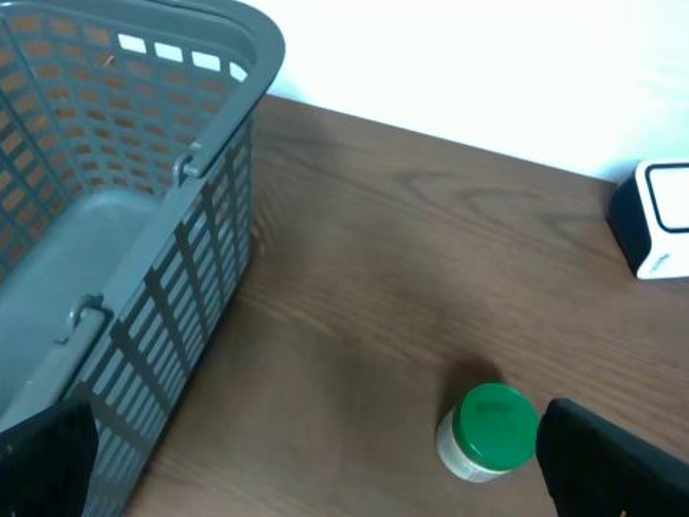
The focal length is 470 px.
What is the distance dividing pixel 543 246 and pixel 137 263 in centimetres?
50.6

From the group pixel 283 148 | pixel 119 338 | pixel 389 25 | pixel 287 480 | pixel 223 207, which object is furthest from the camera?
pixel 283 148

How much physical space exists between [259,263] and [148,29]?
27.2cm

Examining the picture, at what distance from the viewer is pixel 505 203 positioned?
628 mm

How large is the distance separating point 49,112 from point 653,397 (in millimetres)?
676

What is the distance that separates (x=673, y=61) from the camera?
1.726 ft

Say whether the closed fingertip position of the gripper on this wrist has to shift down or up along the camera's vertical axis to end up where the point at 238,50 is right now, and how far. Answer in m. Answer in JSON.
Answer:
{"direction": "up", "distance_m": 0.190}

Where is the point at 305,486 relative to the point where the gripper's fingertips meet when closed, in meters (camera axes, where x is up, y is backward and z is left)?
(-0.173, -0.326, 0.029)

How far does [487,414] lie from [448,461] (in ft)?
0.233

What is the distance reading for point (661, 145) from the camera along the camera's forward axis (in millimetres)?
605

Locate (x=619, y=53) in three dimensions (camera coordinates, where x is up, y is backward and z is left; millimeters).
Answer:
(228, -536, -305)

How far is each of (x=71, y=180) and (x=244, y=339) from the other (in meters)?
0.271

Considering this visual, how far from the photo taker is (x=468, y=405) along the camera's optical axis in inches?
15.39

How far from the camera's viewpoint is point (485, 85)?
2.002 ft

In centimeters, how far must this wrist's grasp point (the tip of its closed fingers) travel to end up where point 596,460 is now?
5.1

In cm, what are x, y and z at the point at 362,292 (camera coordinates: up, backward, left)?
(-3.8, -53.7, -1.9)

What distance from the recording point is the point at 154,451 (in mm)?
425

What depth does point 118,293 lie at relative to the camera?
21.4 cm

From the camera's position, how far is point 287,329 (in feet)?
1.655

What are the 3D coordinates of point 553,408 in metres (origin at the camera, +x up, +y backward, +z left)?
(-0.030, -0.095, -0.041)

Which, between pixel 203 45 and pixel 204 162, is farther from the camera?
pixel 203 45

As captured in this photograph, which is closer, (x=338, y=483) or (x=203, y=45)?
(x=203, y=45)

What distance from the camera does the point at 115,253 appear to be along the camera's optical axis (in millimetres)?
510

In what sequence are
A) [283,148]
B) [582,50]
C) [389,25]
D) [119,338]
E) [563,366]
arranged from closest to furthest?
[119,338]
[563,366]
[582,50]
[389,25]
[283,148]

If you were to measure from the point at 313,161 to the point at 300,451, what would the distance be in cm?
37.9

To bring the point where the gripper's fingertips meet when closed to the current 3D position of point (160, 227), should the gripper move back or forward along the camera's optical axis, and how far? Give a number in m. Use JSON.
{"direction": "forward", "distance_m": 0.143}
